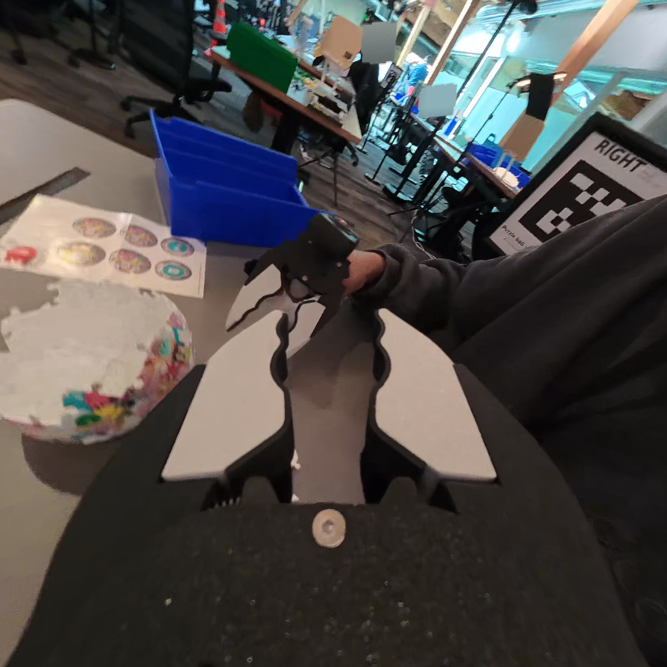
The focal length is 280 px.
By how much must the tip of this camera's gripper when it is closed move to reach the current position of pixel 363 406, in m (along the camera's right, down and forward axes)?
(0.044, 0.114, 0.254)

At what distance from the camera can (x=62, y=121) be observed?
0.50 metres

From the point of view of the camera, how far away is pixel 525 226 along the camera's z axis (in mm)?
671

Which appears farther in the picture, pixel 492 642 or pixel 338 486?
pixel 338 486

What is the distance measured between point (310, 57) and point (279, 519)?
341.7 centimetres

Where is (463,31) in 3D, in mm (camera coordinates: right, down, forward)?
(2291, -5326, 4940)

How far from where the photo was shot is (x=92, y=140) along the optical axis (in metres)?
0.50

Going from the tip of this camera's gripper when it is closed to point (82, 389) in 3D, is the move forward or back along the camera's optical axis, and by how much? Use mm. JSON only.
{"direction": "forward", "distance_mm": 27}

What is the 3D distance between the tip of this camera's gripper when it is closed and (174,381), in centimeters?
14.8

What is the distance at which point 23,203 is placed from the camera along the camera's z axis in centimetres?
35.9

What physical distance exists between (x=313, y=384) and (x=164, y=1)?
222.4cm

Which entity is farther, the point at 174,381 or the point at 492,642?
the point at 174,381

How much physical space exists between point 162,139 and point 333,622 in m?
0.66

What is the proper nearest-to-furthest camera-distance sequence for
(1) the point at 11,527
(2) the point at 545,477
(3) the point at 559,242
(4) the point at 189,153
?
1. (2) the point at 545,477
2. (1) the point at 11,527
3. (3) the point at 559,242
4. (4) the point at 189,153

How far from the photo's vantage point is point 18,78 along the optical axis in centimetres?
166.9

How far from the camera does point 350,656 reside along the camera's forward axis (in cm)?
3.7

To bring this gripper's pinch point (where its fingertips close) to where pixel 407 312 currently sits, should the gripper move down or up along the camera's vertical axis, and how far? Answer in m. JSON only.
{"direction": "up", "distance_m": 0.024}

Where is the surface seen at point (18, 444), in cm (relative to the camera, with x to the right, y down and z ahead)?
(-24.6, 8.7, 21.9)

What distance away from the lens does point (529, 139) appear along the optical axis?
1.91m

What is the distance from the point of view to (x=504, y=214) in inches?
27.71

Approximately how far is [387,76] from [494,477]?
4804mm

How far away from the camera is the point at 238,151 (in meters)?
0.56

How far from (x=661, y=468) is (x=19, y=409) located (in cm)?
49.8

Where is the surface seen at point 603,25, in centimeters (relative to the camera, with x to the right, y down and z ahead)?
(262.4, -298.8, 271.5)

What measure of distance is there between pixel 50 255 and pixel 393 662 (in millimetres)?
471

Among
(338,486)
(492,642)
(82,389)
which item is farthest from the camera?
(338,486)

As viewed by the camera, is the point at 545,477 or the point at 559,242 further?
the point at 559,242
